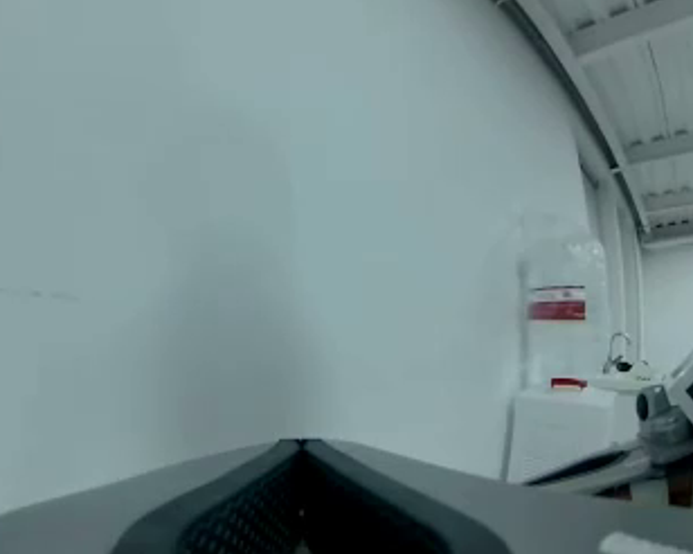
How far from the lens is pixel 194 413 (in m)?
0.396

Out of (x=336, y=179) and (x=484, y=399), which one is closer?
(x=336, y=179)

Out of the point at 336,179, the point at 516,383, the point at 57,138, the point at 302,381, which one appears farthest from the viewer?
the point at 516,383

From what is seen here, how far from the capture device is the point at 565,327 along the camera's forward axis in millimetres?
902

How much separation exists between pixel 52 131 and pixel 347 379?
0.568m

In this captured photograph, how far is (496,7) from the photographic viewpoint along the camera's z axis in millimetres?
1415

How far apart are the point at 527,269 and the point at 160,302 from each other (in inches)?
40.02

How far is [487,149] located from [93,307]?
1.089 meters

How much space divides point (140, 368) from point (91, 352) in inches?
2.48

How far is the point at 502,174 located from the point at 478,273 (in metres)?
0.409

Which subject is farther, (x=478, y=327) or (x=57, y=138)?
(x=478, y=327)

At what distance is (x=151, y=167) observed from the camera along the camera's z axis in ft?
1.274

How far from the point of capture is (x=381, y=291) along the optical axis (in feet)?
2.090

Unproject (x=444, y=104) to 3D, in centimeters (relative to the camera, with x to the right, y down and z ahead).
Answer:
(27.7, -46.9, 88.0)

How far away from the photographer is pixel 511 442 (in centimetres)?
90.9

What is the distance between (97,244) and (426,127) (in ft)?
2.472

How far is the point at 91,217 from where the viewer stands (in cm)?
33.5

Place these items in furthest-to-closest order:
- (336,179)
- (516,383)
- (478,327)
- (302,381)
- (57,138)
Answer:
(516,383), (478,327), (336,179), (302,381), (57,138)

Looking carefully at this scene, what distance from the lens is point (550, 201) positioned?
1375mm

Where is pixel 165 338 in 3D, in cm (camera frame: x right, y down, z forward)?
(-22.5, 7.8, 38.2)

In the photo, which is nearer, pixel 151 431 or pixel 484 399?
pixel 151 431

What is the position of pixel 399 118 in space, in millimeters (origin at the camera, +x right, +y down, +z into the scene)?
(125, -357, 736)

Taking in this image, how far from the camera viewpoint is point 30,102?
28.6 cm
